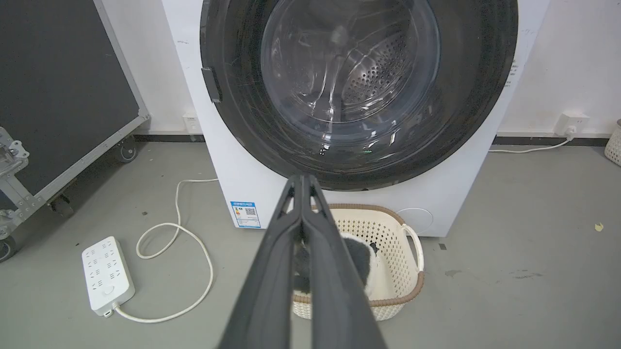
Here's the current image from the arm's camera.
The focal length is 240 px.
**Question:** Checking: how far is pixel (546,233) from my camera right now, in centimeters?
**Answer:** 66.1 centimeters.

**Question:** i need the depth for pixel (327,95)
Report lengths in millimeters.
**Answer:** 486 millimeters.

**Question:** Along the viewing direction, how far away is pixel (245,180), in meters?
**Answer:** 0.587 meters.

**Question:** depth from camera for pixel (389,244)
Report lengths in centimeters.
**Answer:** 58.1 centimeters.

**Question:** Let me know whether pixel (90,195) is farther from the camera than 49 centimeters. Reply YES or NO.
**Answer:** YES.

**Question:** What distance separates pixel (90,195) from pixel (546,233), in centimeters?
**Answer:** 160.2 centimeters.

